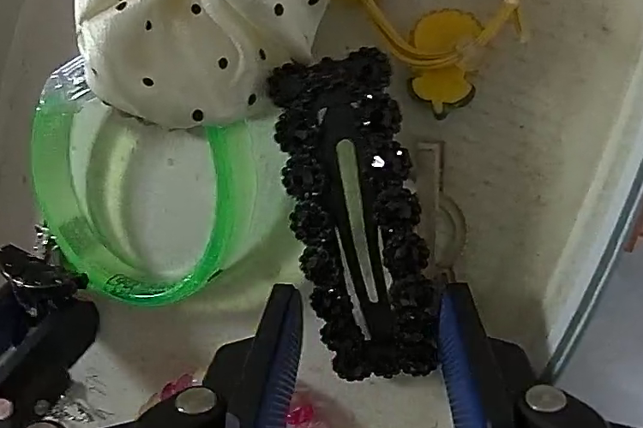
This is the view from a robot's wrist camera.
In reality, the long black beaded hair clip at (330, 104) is 2.8cm wide.
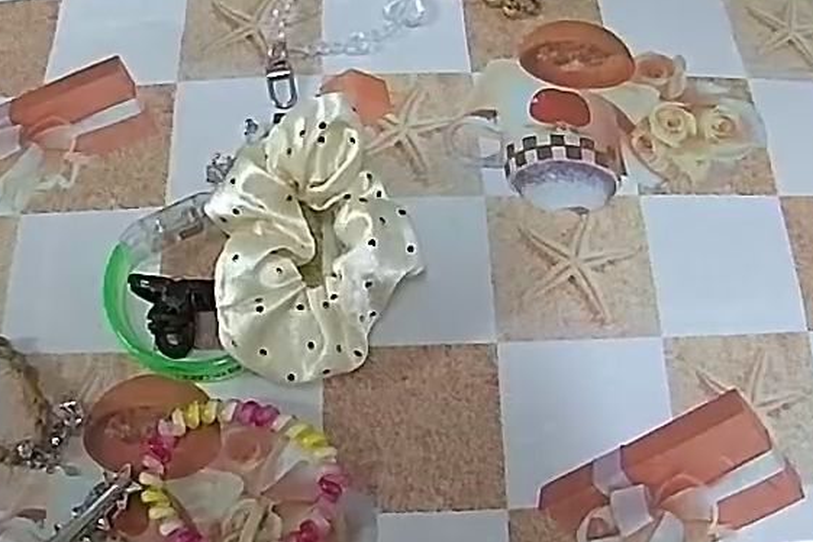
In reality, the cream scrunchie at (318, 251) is 6.9cm wide.
